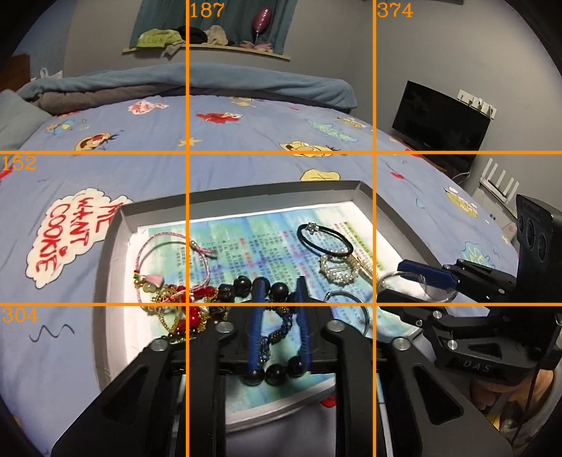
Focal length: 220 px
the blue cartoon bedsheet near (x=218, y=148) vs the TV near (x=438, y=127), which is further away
The TV
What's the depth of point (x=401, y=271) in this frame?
17.7 cm
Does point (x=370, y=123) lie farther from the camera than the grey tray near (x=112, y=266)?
Yep
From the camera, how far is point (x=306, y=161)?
38.6 cm
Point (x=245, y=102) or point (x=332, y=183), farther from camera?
Point (x=245, y=102)
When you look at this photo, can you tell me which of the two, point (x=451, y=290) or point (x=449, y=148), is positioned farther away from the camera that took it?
Point (x=449, y=148)
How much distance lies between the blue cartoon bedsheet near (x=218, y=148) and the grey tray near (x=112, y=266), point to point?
29.6 cm
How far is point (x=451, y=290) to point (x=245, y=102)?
87.0 cm
